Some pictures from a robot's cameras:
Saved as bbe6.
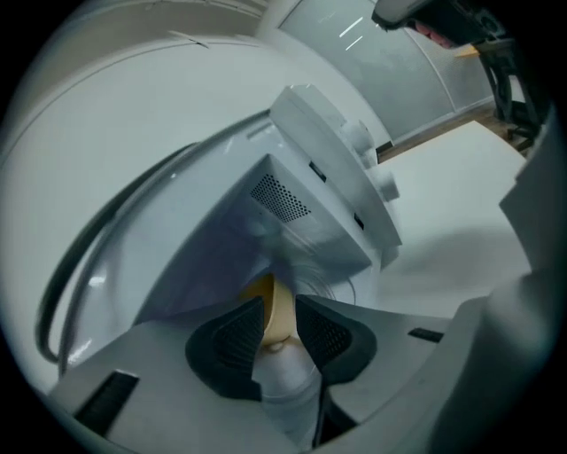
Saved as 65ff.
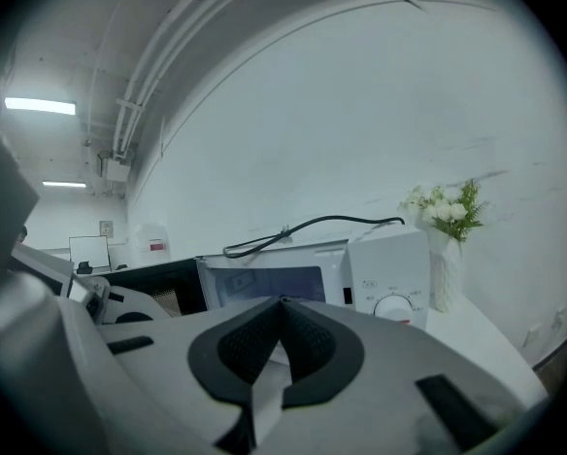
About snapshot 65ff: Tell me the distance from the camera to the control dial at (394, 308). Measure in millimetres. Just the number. 123
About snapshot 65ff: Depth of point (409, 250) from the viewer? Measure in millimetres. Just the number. 123
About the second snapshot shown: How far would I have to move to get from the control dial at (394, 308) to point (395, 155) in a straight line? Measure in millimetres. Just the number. 477
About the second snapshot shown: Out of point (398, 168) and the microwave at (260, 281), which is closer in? point (398, 168)
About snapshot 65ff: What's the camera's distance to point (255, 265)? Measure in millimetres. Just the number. 259
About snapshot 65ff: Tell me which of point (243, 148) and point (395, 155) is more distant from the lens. point (243, 148)
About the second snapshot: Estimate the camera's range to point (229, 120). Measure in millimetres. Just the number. 743
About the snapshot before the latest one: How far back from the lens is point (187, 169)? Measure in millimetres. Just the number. 69
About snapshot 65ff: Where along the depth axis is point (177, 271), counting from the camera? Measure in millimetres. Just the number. 304
